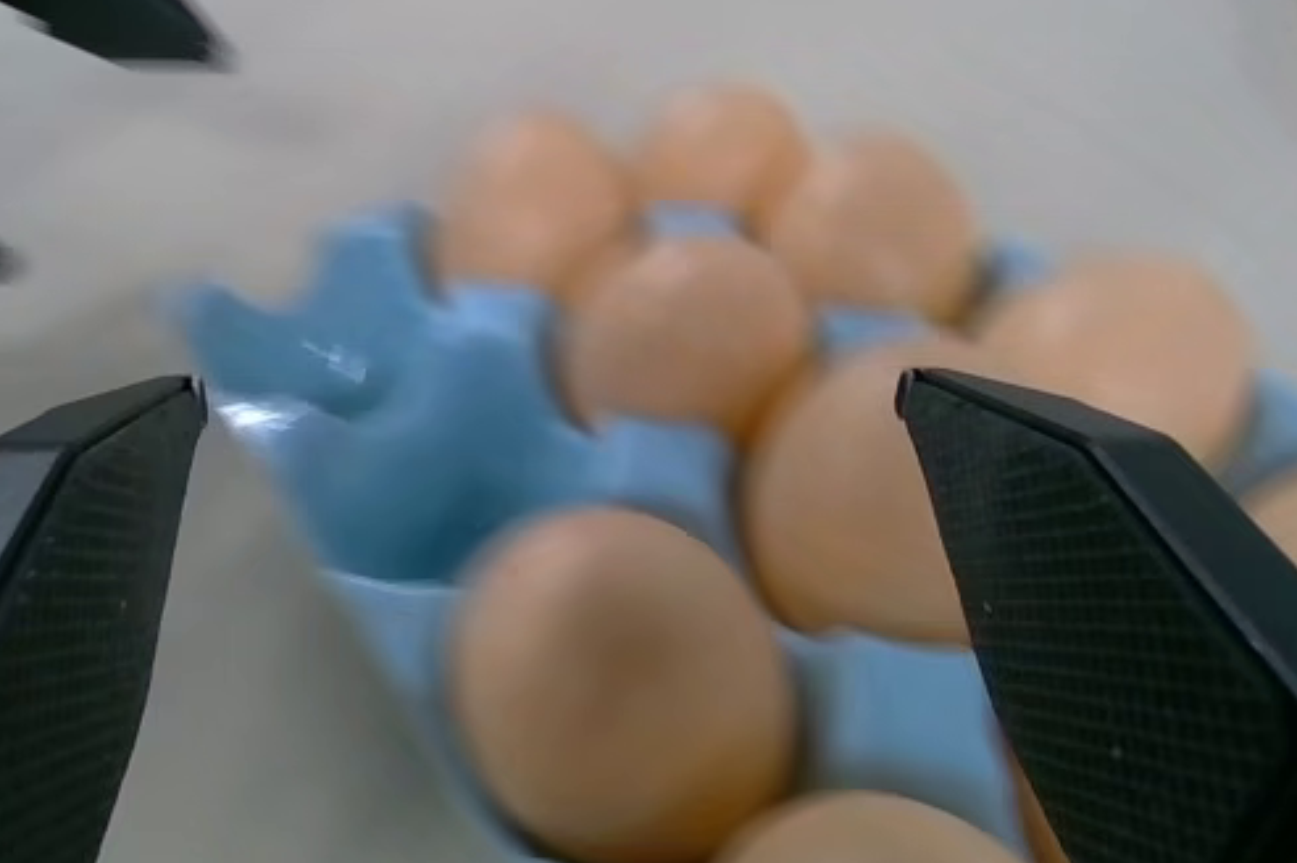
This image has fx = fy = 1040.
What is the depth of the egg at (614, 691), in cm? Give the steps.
Real size ≈ 3.9 cm
Endpoints: (493, 797), (740, 583)
Apparent size = √((740 - 493)² + (797 - 583)²) = 327 px
Depth = focal length × real size / apparent size = 1040 × 3.9 / 327 = 12.4 cm
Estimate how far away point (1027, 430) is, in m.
0.081
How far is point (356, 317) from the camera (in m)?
0.205
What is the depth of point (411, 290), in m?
0.201
